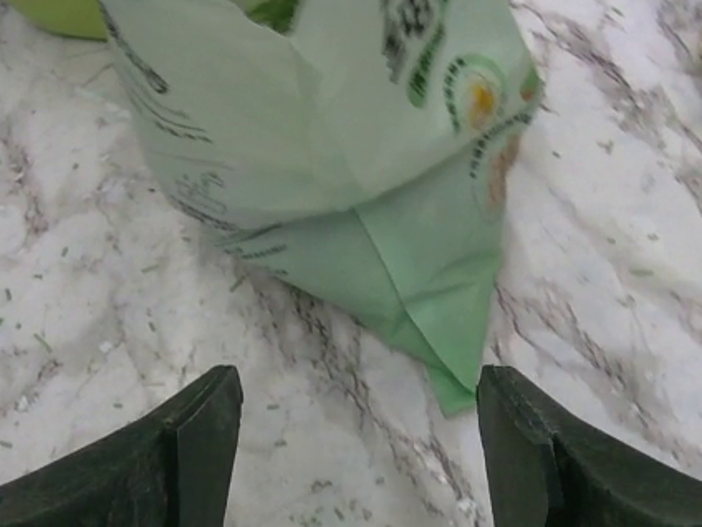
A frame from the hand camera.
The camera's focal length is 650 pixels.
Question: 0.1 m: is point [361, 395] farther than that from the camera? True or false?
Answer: true

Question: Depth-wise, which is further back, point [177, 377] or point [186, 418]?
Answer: Probably point [177, 377].

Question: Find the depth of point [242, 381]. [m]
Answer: Point [242, 381] sits about 0.319 m away.

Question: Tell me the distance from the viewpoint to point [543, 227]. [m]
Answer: Somewhere near 0.352 m.

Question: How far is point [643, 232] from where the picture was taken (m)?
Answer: Close to 0.346 m.

